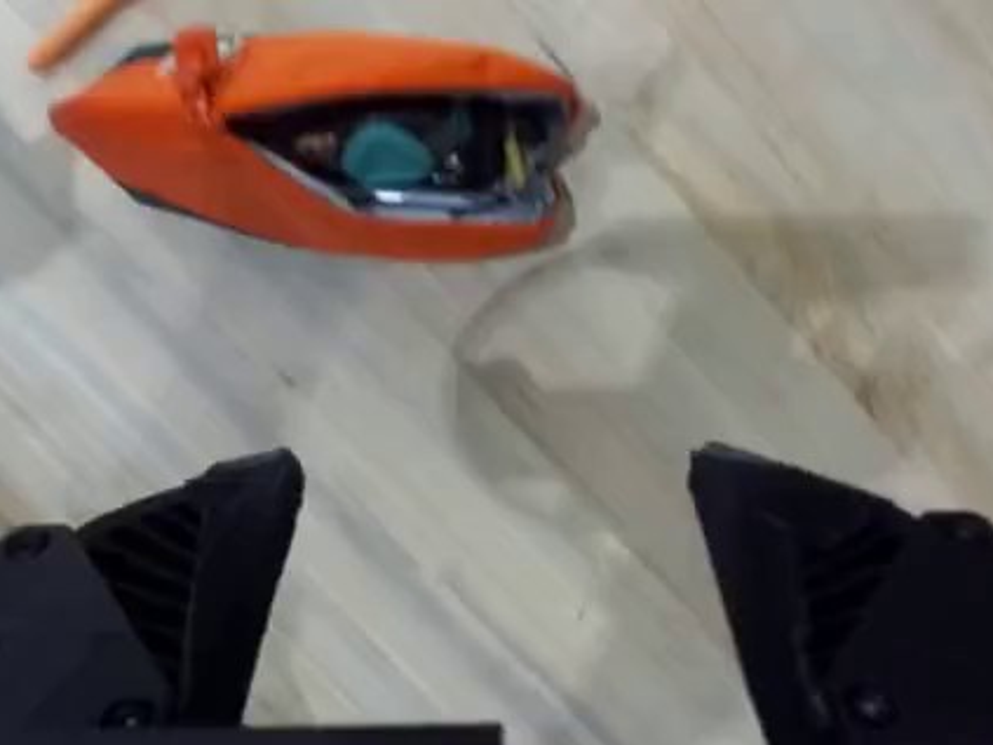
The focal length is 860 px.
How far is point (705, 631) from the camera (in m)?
0.461
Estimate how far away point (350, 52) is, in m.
0.335
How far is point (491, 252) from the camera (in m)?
0.369
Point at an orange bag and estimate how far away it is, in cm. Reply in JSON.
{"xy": [221, 118], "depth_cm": 33.8}
